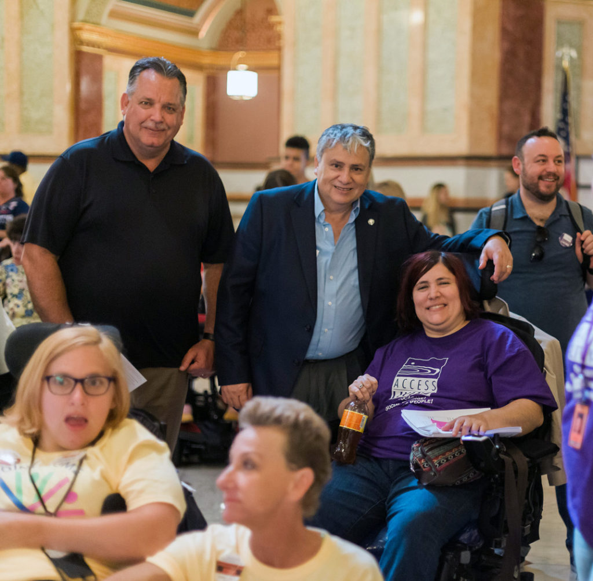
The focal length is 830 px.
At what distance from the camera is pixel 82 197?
288cm

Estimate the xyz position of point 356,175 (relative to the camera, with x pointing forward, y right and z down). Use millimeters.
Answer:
(2924, 210, -403)

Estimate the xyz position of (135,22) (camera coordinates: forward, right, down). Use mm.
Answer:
(12820, -2478, -4115)

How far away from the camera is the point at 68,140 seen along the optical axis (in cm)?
1141

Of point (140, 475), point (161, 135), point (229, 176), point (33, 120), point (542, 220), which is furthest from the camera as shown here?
point (229, 176)

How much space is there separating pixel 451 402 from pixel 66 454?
4.38 feet

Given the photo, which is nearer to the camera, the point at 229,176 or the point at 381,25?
the point at 381,25

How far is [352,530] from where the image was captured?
2682 millimetres

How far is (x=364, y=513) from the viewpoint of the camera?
271 cm

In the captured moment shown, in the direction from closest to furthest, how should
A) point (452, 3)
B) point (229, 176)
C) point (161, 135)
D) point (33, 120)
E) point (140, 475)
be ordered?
1. point (140, 475)
2. point (161, 135)
3. point (452, 3)
4. point (33, 120)
5. point (229, 176)

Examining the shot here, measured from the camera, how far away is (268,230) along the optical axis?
3.05 metres

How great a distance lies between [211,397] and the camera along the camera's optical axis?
5.48m

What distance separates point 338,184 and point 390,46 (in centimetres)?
716

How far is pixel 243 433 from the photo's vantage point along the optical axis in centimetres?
161

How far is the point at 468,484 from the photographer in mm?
2648

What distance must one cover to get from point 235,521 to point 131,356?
151 centimetres

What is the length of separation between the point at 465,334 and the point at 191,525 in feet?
4.21

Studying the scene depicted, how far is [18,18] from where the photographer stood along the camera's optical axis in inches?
443

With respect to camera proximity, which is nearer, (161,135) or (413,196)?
(161,135)

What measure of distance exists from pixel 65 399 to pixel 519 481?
138cm

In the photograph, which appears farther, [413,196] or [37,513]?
[413,196]

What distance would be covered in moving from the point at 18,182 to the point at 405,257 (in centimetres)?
481

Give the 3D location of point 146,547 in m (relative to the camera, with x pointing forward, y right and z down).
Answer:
(1.83, -0.33, 0.56)
